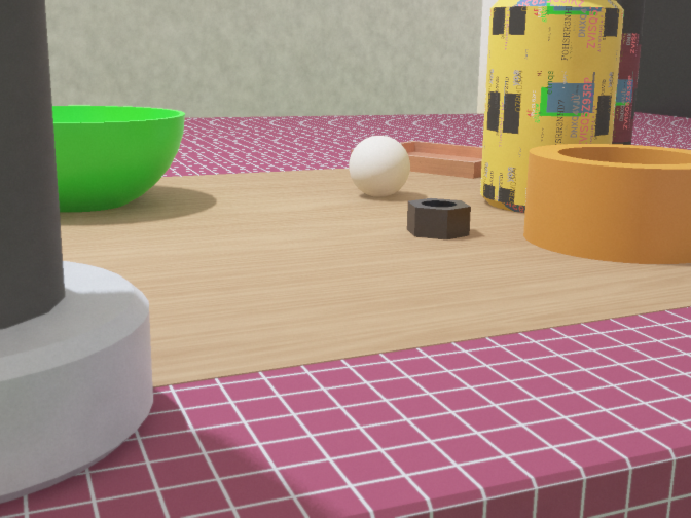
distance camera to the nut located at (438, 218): 46.7 centimeters
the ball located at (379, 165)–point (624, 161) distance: 16.0 centimeters
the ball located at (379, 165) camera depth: 57.3 centimeters
